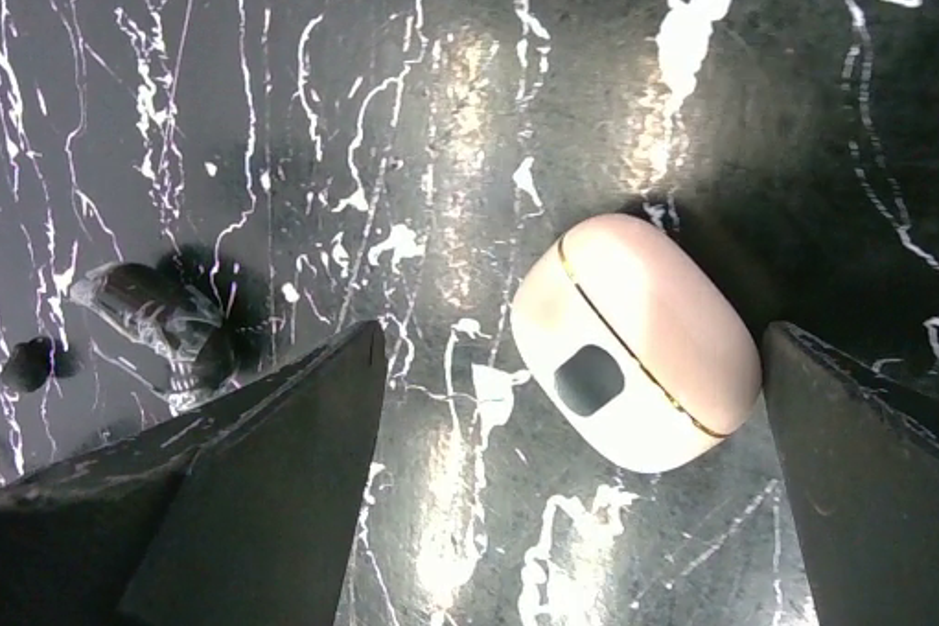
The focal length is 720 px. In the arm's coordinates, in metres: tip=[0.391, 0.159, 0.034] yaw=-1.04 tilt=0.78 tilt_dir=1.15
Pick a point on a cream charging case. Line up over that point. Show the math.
Cream charging case: pixel (632, 341)
Going straight down, the gripper lands at: (567, 333)
Error right in the picture ≈ 0.017 m
Error up in the picture ≈ 0.004 m
Picture right, in the arm's axes = (cos(yaw), sin(yaw)) = (cos(-1.04), sin(-1.04)) = (0.506, -0.862)
Picture up, in the arm's axes = (-sin(yaw), cos(yaw)) = (0.862, 0.506)
Move = error right * picture right + error up * picture up = 0.017 * (0.506, -0.862) + 0.004 * (0.862, 0.506) = (0.012, -0.013) m
New position = tip + move = (0.391, 0.159) + (0.012, -0.013) = (0.403, 0.146) m
Distance to move = sqrt(0.012^2 + (-0.013)^2) = 0.018 m
Already lined up (within 0.02 m)? 0.018 < 0.02, so yes
